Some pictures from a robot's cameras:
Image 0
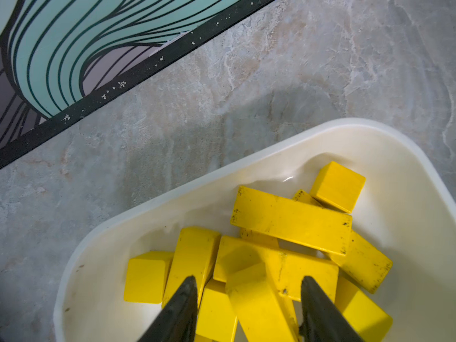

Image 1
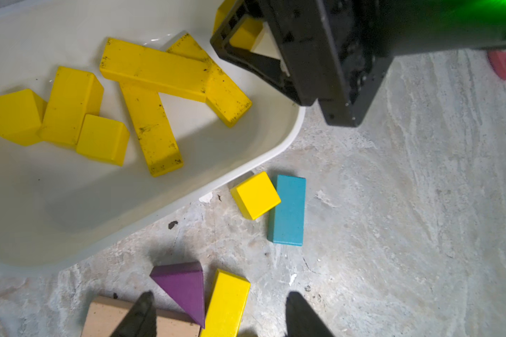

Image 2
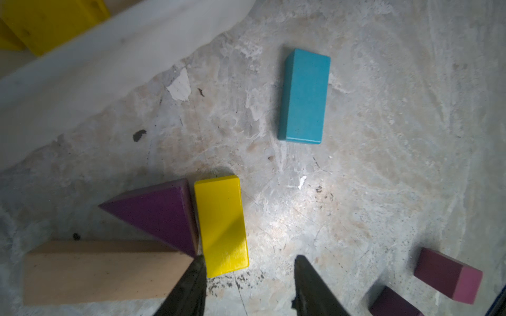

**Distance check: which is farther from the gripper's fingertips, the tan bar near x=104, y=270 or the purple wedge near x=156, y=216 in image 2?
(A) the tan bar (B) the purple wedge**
A

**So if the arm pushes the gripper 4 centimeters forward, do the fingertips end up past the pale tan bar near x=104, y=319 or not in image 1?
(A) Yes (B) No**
B

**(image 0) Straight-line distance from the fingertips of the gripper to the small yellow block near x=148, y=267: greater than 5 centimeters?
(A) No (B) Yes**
B

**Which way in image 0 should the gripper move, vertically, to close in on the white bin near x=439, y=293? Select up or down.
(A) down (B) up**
A

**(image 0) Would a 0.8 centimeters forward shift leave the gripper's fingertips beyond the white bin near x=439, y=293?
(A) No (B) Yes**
A

